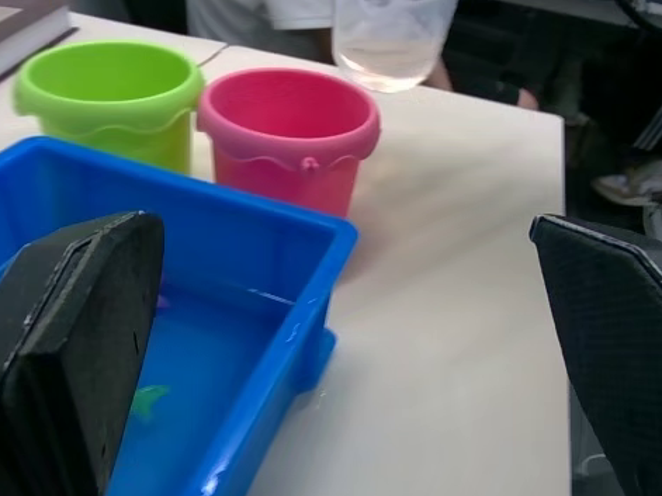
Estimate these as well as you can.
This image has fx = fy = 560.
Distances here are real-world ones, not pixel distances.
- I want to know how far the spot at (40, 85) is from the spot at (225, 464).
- ~29.5 cm
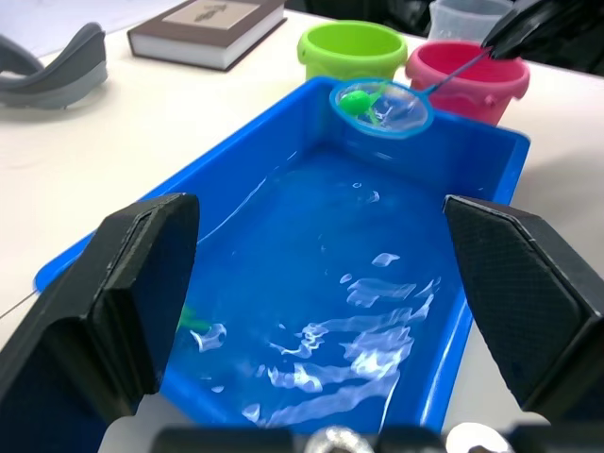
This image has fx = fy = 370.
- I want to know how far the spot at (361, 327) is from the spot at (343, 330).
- ~1.2 cm
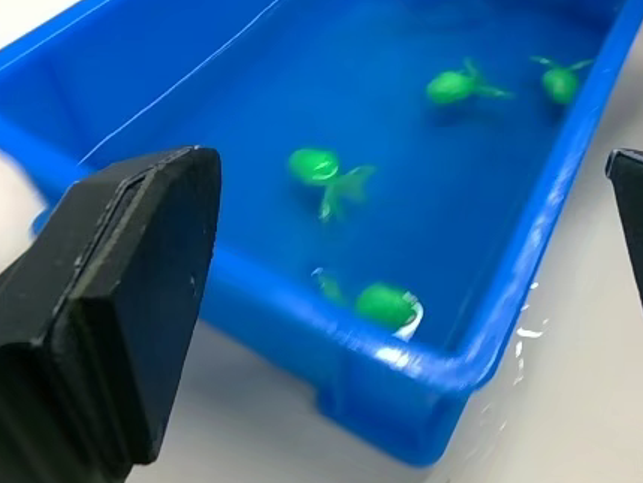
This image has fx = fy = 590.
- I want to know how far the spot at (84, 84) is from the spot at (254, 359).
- ~12.9 cm
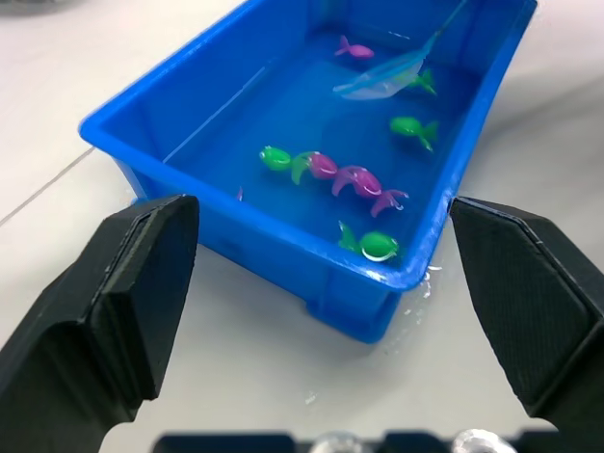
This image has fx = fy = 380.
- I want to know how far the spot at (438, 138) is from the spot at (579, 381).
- ~25.8 cm
